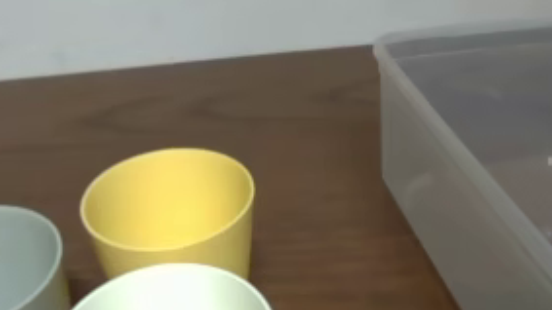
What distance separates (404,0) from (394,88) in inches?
11.58

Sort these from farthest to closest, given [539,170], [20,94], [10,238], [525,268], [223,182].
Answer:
[20,94]
[539,170]
[223,182]
[10,238]
[525,268]

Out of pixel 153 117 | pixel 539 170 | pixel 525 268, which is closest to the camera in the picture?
pixel 525 268

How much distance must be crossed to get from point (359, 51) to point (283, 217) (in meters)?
0.270

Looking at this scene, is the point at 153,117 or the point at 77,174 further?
the point at 153,117

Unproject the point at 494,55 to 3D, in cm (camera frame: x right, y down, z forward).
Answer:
(14.2, -6.4, 41.1)

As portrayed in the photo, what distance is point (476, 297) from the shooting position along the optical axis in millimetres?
289

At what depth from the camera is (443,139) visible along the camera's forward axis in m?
0.285

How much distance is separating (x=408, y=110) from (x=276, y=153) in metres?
0.159

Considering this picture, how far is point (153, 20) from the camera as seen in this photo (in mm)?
577

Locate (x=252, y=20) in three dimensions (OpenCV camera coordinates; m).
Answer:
(-0.020, -0.121, 0.593)

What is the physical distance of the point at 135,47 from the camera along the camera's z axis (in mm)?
586

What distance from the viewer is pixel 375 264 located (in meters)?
0.362

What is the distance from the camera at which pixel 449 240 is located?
1.023 ft

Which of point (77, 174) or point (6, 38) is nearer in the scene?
point (77, 174)

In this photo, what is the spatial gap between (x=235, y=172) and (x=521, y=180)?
0.228 metres

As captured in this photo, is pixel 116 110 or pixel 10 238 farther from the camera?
pixel 116 110

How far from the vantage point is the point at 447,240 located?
0.315m

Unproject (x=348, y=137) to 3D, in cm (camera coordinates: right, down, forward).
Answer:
(5.6, -1.3, 48.5)

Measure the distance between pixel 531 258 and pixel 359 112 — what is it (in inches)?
12.12

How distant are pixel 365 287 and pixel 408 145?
3.22 inches

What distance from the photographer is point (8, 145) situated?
1.594ft

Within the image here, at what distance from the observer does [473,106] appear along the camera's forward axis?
16.71 inches
